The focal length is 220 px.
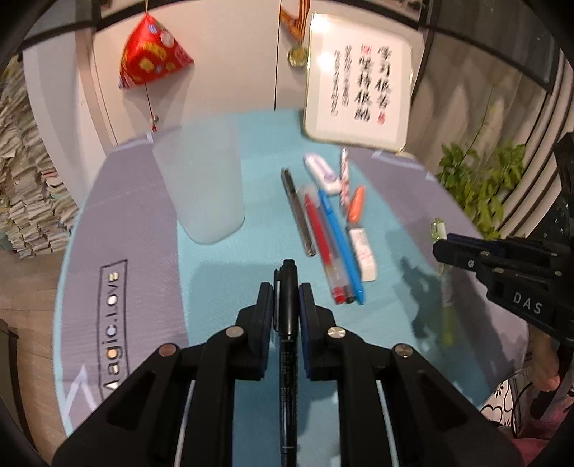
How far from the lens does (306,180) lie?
0.920 feet

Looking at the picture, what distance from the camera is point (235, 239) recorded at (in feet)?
0.71

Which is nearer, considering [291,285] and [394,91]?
[291,285]

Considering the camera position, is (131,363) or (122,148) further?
(122,148)

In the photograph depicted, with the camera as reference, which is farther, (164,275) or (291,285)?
(164,275)

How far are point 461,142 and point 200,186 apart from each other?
888 mm

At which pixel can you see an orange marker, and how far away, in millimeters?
[357, 205], 243 millimeters

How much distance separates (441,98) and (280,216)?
2.803 ft

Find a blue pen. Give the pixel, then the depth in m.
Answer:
[341,244], 0.212 m

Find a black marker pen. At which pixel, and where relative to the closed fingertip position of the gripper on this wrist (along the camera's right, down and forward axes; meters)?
[289, 345], offset (0.001, 0.022, -0.028)

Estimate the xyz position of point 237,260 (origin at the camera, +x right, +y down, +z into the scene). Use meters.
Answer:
(-0.048, 0.024, 0.202)

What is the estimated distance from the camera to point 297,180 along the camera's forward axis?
10.94 inches

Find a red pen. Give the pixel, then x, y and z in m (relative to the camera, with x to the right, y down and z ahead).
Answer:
[319, 237], at (0.031, 0.003, 0.218)

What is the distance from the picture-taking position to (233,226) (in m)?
0.21

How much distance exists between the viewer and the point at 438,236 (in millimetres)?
150

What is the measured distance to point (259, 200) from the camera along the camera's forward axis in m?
0.25

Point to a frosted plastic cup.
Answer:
(201, 183)

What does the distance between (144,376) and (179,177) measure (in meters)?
0.13

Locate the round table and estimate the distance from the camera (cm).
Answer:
(118,234), 20.6 cm

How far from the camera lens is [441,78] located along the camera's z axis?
522 mm

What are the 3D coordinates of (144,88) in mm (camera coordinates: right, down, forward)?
(-399, -403, 408)

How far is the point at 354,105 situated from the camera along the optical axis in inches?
12.39

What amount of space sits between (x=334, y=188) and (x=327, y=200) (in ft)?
0.07
